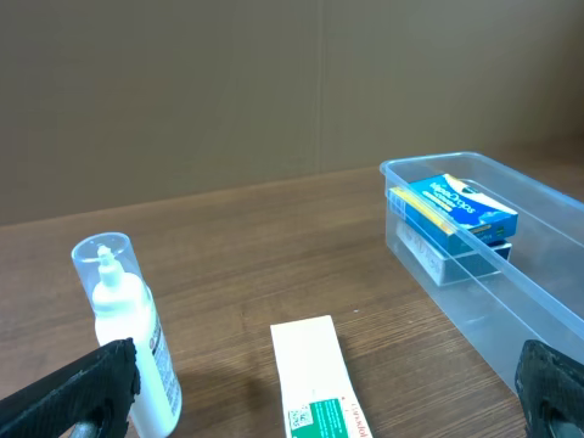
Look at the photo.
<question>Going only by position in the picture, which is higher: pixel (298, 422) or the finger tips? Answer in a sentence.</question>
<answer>In the picture, the finger tips appear higher than pixel (298, 422).</answer>
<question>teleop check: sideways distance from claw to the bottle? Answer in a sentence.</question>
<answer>I need to move sideways to line up with the bottle, and the move is 4.7in to the left.</answer>
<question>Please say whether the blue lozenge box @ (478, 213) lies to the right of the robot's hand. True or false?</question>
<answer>True.</answer>
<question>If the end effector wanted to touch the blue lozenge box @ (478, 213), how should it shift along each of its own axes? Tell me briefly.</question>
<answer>You'd move 5.6in to the right, 3.5in down and 10.7in forward.</answer>
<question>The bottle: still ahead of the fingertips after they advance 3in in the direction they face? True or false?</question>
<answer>True.</answer>
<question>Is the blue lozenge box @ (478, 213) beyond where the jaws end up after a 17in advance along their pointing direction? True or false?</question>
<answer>False.</answer>
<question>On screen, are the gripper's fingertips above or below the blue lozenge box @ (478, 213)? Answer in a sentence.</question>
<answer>The gripper's fingertips appear below the blue lozenge box @ (478, 213) in the image.</answer>
